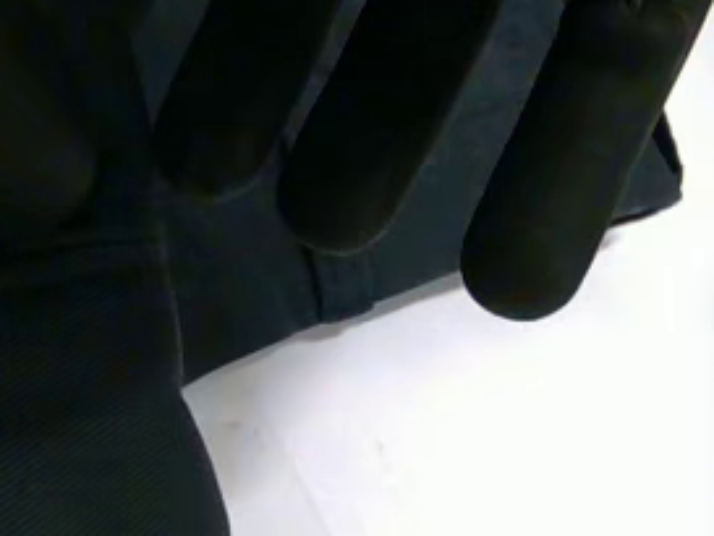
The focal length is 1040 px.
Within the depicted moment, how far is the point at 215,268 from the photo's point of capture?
0.21 m

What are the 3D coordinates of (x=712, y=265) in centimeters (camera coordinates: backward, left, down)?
(-40.5, -13.0, -0.1)

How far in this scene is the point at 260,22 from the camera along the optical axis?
12.8 centimetres

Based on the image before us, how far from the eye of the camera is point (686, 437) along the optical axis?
1.086 ft

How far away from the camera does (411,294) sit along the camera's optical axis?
0.27 metres

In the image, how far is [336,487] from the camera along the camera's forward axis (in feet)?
0.71

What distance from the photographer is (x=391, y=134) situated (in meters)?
0.13

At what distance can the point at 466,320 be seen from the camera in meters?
0.28

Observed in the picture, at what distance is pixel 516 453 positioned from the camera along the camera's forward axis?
267mm

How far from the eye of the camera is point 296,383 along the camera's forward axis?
222mm

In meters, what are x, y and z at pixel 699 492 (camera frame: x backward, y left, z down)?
(-0.321, -0.100, 0.067)

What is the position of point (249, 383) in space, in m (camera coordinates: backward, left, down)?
(-0.212, 0.022, 0.024)
